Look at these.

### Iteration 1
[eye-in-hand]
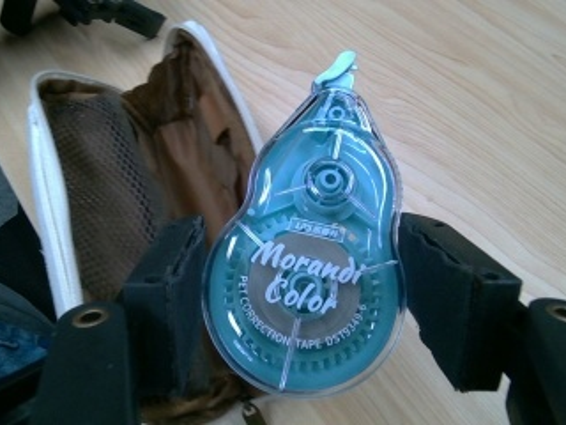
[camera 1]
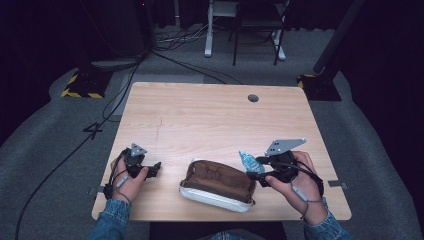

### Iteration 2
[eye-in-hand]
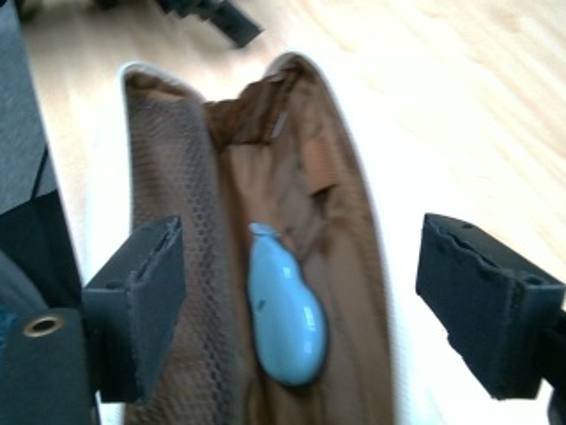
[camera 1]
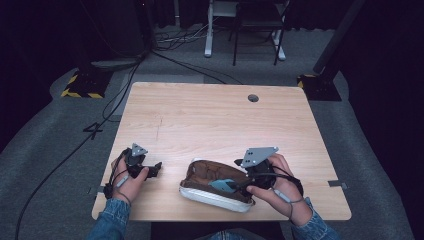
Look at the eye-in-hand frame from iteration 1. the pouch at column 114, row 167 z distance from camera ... 0.22 meters
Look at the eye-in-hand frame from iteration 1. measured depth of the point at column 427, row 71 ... 0.33 meters
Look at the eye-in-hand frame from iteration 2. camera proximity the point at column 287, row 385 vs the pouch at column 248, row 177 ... the point at column 287, row 385
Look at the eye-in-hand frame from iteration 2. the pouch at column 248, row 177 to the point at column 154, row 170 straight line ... 0.08 meters
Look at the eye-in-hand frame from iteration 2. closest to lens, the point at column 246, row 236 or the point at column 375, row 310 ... the point at column 375, row 310
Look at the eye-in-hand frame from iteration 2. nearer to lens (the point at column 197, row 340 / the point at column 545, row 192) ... the point at column 197, row 340
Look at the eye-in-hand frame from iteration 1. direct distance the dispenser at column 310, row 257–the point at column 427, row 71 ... 0.30 meters
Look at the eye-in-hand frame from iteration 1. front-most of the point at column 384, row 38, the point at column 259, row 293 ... the point at column 259, row 293
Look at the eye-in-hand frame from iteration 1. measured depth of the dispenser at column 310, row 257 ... 0.08 meters
